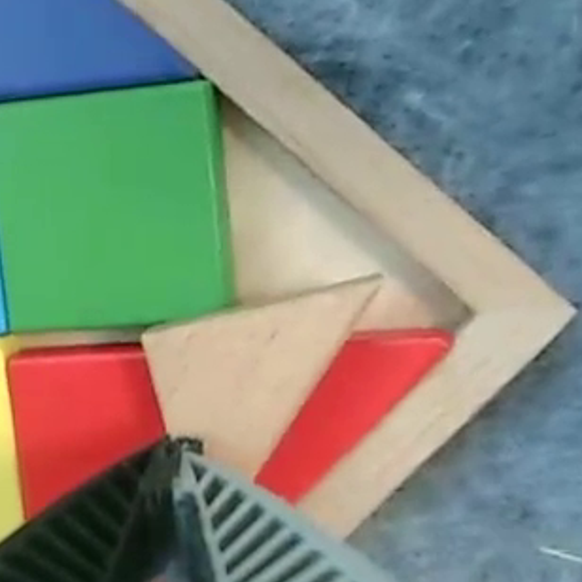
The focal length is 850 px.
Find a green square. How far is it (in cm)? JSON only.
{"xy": [106, 178], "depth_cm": 12.7}
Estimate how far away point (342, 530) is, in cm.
13.2
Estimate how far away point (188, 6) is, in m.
0.122
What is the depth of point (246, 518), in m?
0.109
